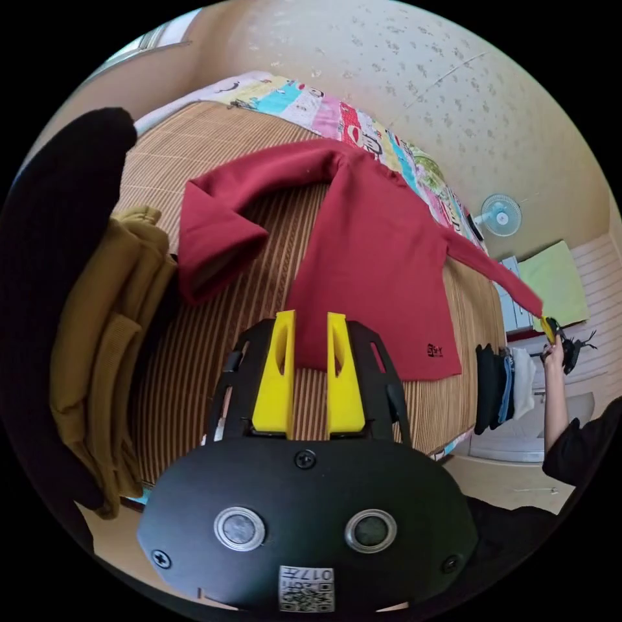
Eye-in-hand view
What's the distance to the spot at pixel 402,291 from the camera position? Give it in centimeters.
Close to 31.2cm.
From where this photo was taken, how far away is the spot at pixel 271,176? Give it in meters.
I'd estimate 0.205m.
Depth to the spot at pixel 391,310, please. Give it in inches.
Maybe 11.3in.
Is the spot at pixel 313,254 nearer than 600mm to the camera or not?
Yes.
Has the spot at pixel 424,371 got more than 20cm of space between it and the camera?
Yes.
